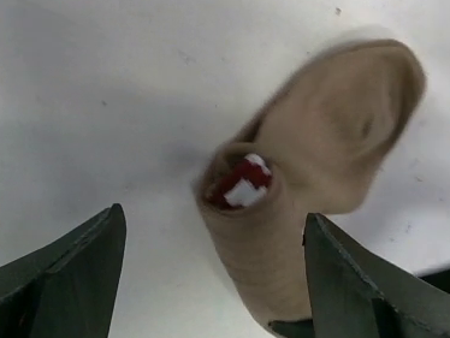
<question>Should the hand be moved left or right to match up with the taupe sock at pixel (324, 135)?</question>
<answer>right</answer>
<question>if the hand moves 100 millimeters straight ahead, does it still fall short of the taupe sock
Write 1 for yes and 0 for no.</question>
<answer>0</answer>
